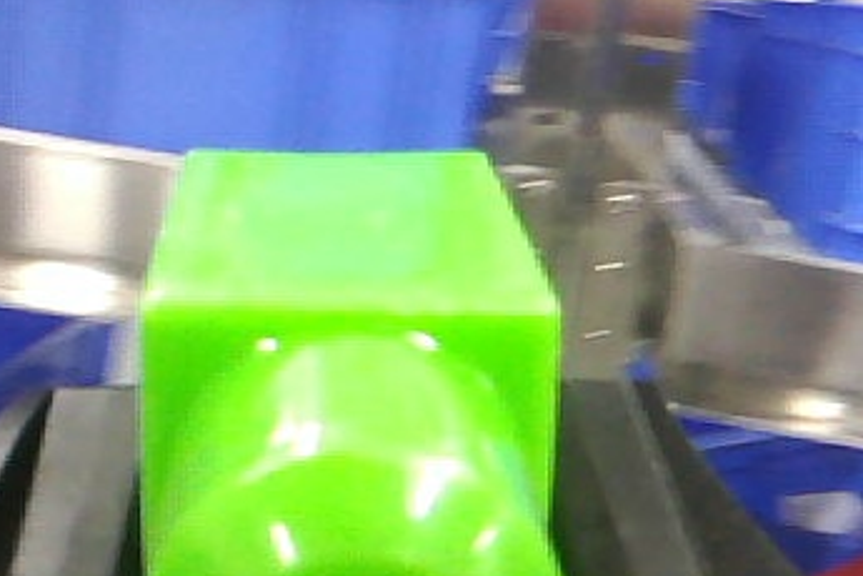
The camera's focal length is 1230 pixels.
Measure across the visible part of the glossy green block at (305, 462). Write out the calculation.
Actual span ≈ 3.1 cm
Opposite edges: (143, 462), (551, 462)
Apparent span = 551 - 143 = 408 px
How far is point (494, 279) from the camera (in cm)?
9.5
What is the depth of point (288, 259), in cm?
9.7
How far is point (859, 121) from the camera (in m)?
0.758
